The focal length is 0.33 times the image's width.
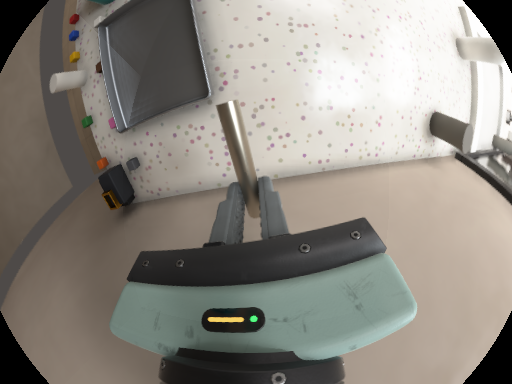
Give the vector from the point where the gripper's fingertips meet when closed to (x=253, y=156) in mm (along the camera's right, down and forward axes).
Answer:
(0, -61, 152)

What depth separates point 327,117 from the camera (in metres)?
0.263

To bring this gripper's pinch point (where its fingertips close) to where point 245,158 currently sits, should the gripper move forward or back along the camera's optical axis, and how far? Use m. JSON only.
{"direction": "back", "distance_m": 0.032}

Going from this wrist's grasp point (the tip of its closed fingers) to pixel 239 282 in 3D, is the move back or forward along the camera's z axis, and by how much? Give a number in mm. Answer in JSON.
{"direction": "back", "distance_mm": 102}

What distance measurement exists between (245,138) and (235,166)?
0.023m

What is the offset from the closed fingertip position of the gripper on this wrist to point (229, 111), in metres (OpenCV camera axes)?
(-0.013, -0.049, -0.052)

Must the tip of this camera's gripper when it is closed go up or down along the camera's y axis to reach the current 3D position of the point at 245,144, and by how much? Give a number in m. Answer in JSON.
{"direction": "up", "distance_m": 0.030}

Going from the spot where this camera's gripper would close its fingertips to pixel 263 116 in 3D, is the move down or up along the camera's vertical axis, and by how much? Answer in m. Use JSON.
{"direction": "up", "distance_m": 0.123}

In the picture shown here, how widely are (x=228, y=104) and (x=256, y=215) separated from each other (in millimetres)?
95

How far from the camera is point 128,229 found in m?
0.269

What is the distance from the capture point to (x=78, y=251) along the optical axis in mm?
222

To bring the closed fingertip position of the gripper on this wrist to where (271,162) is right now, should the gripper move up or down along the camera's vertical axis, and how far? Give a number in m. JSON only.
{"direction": "up", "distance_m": 0.052}

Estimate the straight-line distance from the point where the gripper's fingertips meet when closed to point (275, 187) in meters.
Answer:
0.155

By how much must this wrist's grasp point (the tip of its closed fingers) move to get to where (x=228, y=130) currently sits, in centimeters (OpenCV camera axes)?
(-1.4, -3.8, -4.4)

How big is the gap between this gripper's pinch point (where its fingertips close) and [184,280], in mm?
108

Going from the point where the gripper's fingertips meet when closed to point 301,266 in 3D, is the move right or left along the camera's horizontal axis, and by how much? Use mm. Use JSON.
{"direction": "right", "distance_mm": 19}

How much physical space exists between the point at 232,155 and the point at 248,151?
1.2 centimetres

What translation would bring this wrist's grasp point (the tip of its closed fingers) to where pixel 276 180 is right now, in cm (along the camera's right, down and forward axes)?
(4.3, -1.9, 17.0)

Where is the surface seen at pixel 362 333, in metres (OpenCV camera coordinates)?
(0.027, 0.036, 0.026)

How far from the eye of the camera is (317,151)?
29.9cm
